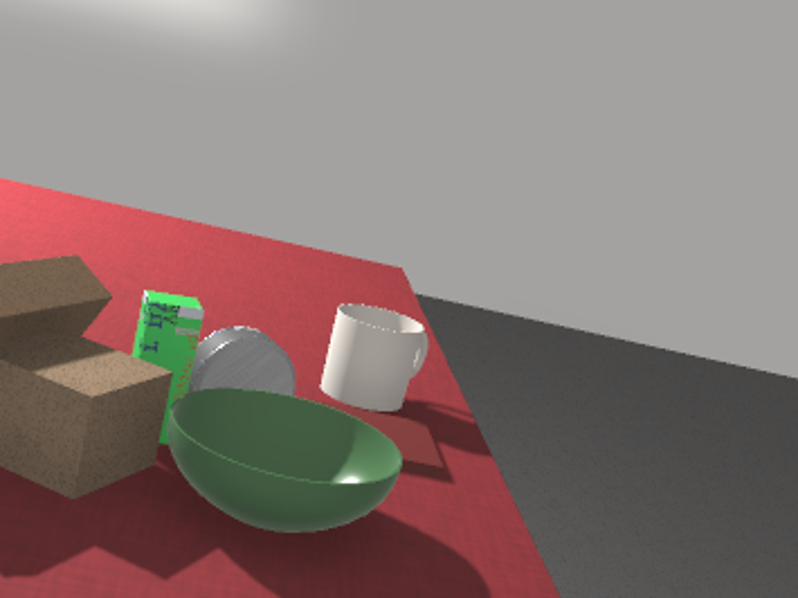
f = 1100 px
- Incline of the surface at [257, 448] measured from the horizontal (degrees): 42 degrees
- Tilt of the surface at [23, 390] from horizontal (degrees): 90 degrees
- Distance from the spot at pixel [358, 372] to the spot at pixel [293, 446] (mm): 206 mm
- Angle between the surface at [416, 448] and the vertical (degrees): 90 degrees
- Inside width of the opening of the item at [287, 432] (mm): 156 mm
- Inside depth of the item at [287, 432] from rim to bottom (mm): 51 mm
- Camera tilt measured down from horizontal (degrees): 12 degrees
